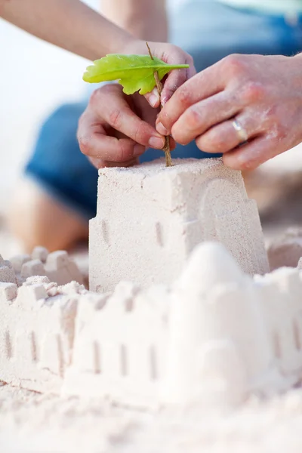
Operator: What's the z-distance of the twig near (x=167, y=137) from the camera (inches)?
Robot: 29.3 inches
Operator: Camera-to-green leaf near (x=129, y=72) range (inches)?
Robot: 28.4 inches
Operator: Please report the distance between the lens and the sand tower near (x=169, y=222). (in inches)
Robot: 26.9 inches
